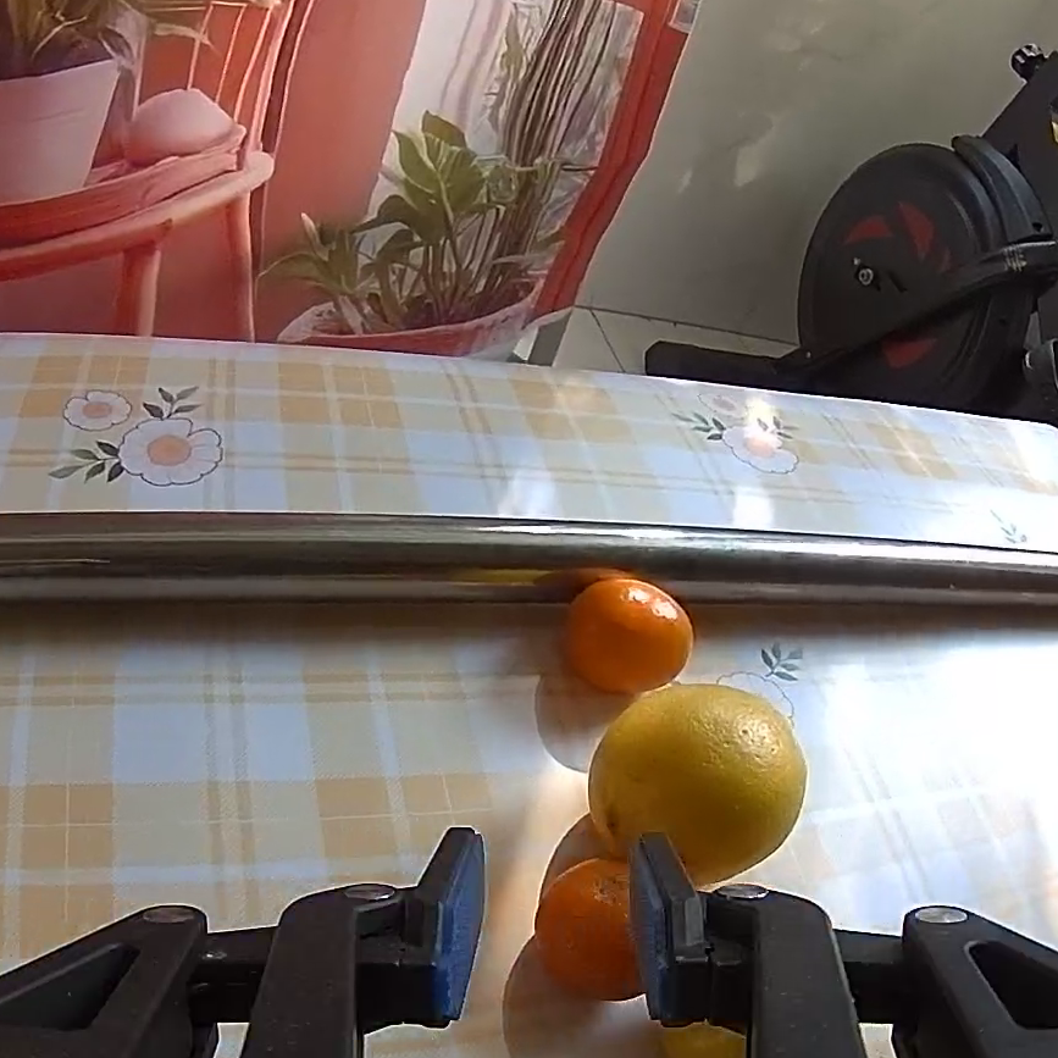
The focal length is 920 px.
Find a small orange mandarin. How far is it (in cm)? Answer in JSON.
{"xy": [627, 633], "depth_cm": 28.1}
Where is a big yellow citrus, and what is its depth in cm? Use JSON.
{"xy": [698, 780], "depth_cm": 22.5}
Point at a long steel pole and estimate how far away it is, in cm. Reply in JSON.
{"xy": [204, 548], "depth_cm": 25.3}
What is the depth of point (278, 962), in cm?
8.5
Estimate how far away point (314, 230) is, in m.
0.68
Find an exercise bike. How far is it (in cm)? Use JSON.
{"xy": [997, 249], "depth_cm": 100.2}
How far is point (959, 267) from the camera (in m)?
1.06
